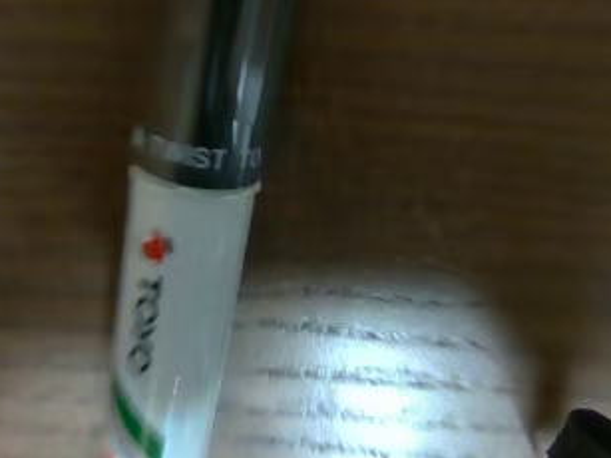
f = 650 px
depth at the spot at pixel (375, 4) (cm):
8
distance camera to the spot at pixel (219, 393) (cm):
10
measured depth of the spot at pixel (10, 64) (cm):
8
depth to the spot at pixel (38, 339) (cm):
9
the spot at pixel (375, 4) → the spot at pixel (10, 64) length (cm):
4
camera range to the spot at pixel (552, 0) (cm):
8
